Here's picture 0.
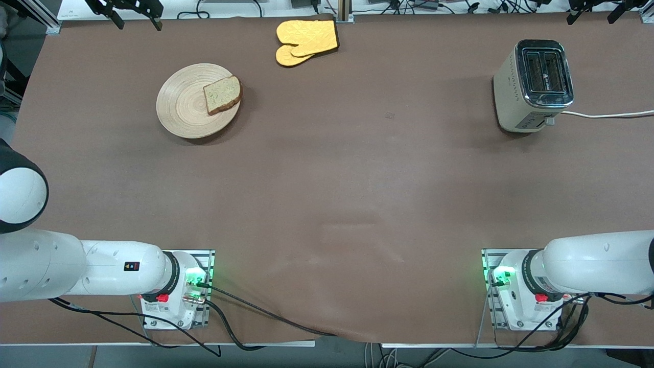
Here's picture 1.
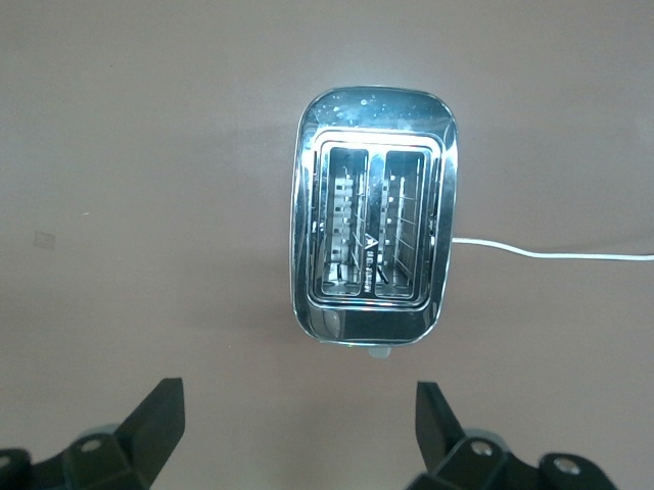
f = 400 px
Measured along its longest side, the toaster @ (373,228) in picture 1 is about twenty-five centimetres.
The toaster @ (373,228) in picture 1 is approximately fifteen centimetres in width.
